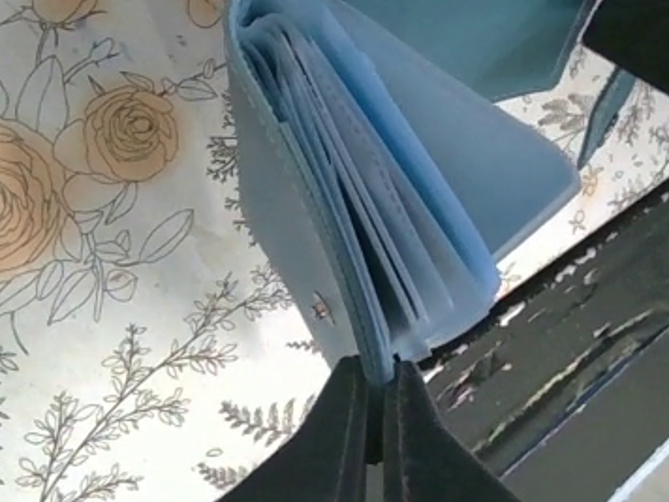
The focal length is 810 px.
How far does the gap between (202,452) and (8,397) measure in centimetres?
6.1

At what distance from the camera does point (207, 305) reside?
24.6cm

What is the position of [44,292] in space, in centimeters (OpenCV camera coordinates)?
(-7.6, 1.1, 21.9)

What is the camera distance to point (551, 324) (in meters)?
0.336

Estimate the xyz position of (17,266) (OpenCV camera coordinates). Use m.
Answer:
(-0.081, 0.004, 0.214)

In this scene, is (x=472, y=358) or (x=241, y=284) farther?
(x=472, y=358)

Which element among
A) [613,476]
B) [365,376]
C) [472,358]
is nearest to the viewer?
[365,376]

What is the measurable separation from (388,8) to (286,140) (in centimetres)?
3.8

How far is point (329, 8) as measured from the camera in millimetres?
131

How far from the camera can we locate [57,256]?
8.63 inches

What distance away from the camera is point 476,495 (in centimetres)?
8.1

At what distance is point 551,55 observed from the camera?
18.1cm

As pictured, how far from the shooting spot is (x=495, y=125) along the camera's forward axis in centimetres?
13.6

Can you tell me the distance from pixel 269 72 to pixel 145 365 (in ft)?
0.427

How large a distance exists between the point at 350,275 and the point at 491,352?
0.670ft

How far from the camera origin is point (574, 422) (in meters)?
0.350

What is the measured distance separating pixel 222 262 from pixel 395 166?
13.0 cm

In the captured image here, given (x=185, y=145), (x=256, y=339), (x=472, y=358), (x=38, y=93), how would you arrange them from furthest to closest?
(x=472, y=358) → (x=256, y=339) → (x=185, y=145) → (x=38, y=93)

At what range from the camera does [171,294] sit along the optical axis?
0.239 meters

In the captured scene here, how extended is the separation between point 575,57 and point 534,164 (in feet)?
0.672

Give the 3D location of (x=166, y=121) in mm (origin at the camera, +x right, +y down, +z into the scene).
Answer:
(-47, -36, 231)

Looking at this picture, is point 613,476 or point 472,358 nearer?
point 472,358

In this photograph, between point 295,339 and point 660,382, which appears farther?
point 660,382
